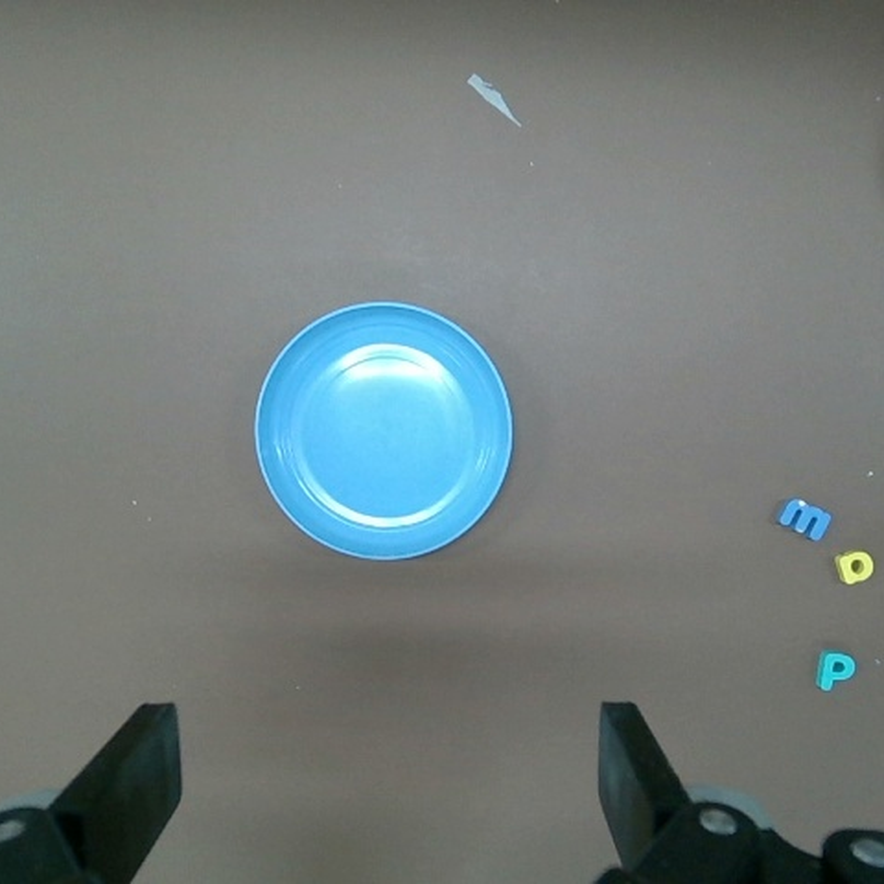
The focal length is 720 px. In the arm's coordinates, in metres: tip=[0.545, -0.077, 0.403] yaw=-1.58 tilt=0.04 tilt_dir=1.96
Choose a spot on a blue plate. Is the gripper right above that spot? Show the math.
Blue plate: at (382, 431)
Where the gripper would land: (442, 476)
Error right in the picture ≈ -0.047 m
Error up in the picture ≈ 0.036 m
Picture right, in the arm's axes = (cos(yaw), sin(yaw)) = (cos(-1.58), sin(-1.58)) = (-0.009, -1.000)
Picture up, in the arm's axes = (-sin(yaw), cos(yaw)) = (1.000, -0.009)
Move = error right * picture right + error up * picture up = -0.047 * (-0.009, -1.000) + 0.036 * (1.000, -0.009) = (0.036, 0.047) m
New position = tip + move = (0.545, -0.077) + (0.036, 0.047) = (0.581, -0.030) m
Length of the move = sqrt(0.036^2 + 0.047^2) = 0.059 m
Lined up (within 0.02 m)? 0.059 >= 0.02, so no
